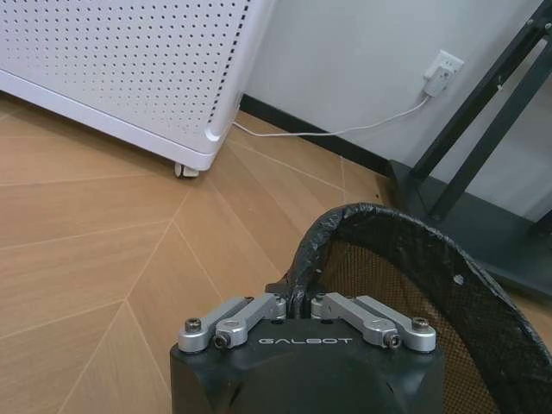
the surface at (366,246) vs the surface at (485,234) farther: the surface at (485,234)
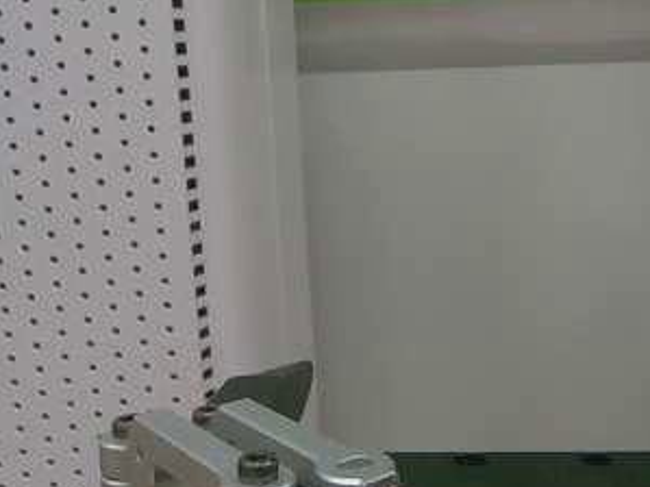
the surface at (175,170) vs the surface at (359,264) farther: the surface at (359,264)
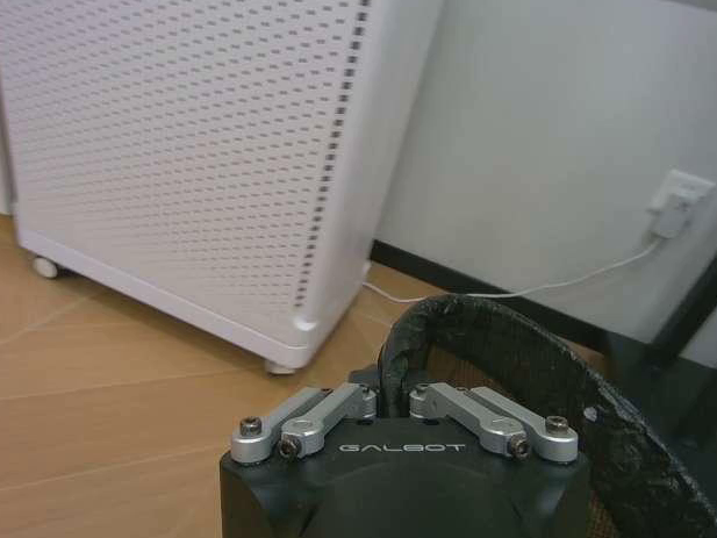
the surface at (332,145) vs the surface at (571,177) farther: the surface at (571,177)
